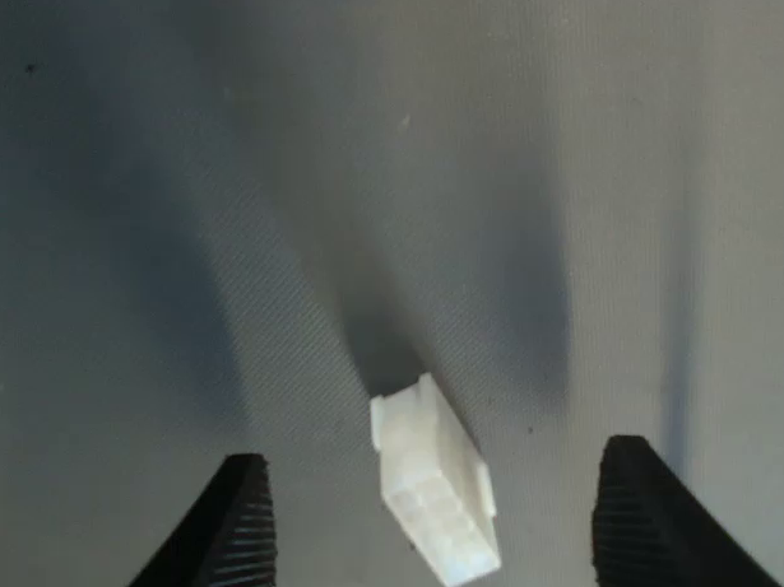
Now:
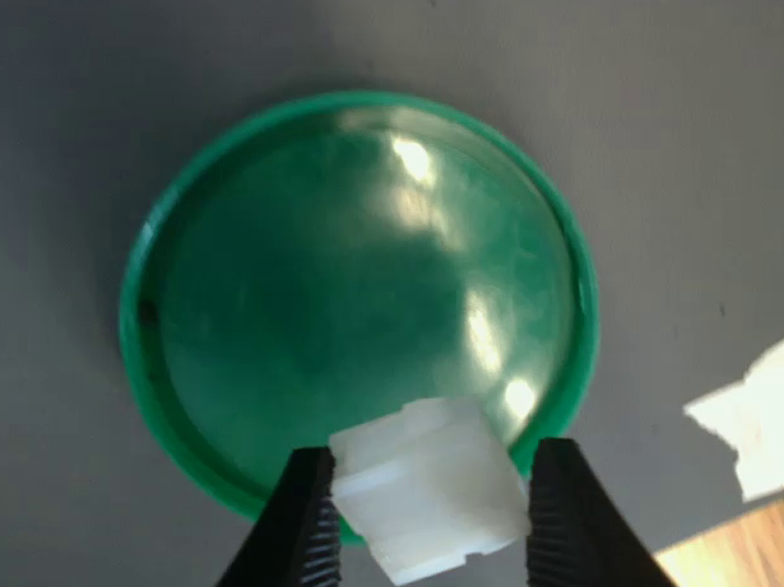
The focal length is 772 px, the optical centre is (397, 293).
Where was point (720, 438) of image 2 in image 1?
out of view
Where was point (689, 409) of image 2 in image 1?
out of view
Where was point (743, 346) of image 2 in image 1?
out of view
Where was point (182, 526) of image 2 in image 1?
out of view
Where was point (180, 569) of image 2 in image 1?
out of view
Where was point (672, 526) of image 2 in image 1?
out of view
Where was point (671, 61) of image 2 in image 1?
out of view
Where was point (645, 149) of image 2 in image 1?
out of view
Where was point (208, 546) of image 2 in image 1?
out of view
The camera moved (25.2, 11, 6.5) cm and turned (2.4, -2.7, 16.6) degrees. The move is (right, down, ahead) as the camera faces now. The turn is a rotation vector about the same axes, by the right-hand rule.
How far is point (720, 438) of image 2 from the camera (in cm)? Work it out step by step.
Match in image 1: out of view, so can't triangulate
Depth: about 17.9 cm
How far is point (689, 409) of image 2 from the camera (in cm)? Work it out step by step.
Match in image 1: out of view, so can't triangulate
Depth: about 17.5 cm
